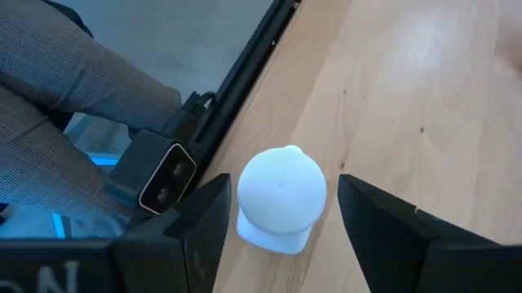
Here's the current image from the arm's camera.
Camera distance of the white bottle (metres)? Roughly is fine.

0.12 m

